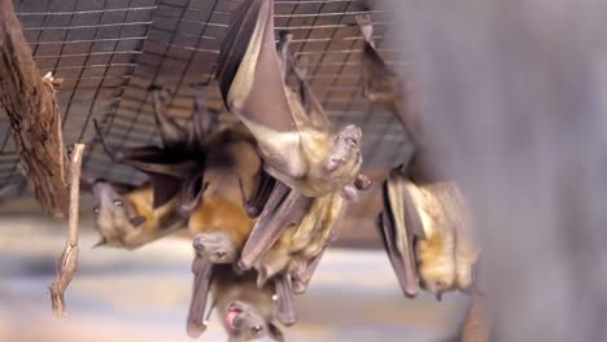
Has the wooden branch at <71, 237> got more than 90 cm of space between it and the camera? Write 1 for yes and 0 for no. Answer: 1
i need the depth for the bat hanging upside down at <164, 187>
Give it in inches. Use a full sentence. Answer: The camera is separated from the bat hanging upside down at <164, 187> by 90.9 in.
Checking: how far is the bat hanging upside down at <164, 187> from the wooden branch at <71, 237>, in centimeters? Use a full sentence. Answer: The 3D distance between the bat hanging upside down at <164, 187> and the wooden branch at <71, 237> comes to 47.6 cm.
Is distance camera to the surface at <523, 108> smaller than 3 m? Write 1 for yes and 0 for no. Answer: 1
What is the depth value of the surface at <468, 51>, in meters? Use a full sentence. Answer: From the viewpoint of this photo, the surface at <468, 51> is 1.204 m away.
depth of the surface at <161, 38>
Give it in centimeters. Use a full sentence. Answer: Measured from the camera, the surface at <161, 38> is 234.8 cm away.
